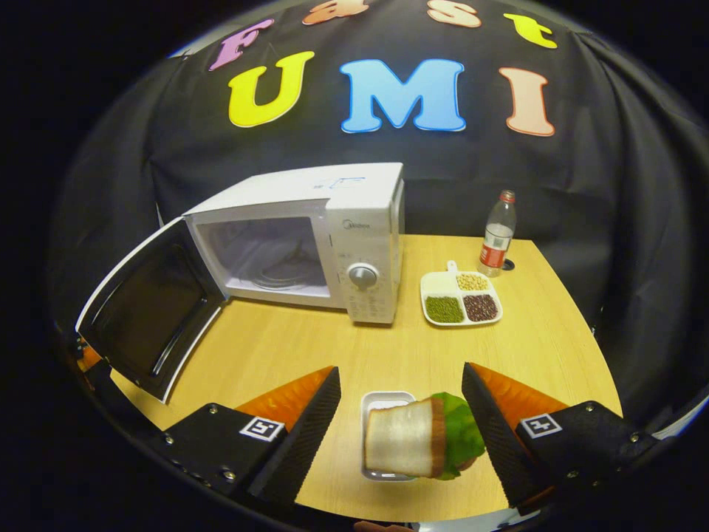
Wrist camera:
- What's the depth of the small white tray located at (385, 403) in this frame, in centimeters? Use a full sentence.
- From where the picture was taken, the small white tray located at (385, 403) is about 27.7 cm away.
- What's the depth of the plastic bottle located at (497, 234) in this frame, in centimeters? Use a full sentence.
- From where the picture was taken, the plastic bottle located at (497, 234) is about 41.0 cm away.
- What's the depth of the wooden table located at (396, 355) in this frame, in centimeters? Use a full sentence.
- From where the picture was taken, the wooden table located at (396, 355) is about 34.8 cm away.
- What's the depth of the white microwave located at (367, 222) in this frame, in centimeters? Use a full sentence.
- From where the picture was taken, the white microwave located at (367, 222) is about 27.8 cm away.
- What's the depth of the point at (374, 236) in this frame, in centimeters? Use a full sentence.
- From where the picture was taken, the point at (374, 236) is about 28.9 cm away.
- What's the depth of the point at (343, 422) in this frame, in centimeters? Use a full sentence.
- From where the picture was taken, the point at (343, 422) is about 26.2 cm away.
